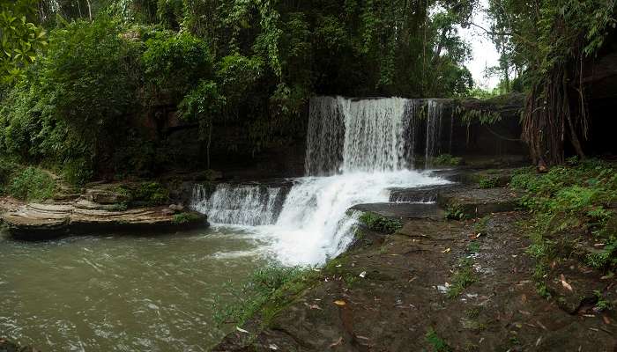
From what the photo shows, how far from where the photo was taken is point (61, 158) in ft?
42.7

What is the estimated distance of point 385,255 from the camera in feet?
16.6

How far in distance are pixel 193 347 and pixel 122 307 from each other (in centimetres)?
174

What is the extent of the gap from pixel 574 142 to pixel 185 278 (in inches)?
310

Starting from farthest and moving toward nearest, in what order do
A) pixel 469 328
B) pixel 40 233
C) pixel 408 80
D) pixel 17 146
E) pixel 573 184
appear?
pixel 408 80 → pixel 17 146 → pixel 40 233 → pixel 573 184 → pixel 469 328

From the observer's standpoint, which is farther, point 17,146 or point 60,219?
point 17,146

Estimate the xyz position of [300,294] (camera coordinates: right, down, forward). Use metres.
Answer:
(-0.08, 1.20, 4.01)

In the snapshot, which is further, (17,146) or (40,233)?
(17,146)

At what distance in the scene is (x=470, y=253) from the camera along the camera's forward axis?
493 cm

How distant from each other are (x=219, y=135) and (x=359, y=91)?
5715 mm

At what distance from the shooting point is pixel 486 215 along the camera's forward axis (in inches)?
252

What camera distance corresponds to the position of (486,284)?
4.00 m

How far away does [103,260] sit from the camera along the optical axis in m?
7.92

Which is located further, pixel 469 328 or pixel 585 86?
pixel 585 86

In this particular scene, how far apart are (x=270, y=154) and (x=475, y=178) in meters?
6.87

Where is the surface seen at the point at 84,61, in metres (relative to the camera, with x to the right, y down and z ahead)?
(-6.08, -3.12, 10.78)

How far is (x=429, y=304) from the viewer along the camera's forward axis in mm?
3787

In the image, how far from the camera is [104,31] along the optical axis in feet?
36.5

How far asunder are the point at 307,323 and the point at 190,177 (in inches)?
389

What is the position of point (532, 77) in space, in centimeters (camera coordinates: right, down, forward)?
(455, -199, 806)

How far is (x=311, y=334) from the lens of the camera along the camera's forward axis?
3301 mm

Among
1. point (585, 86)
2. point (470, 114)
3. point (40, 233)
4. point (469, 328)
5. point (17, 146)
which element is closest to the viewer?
point (469, 328)

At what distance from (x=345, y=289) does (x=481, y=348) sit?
140 centimetres
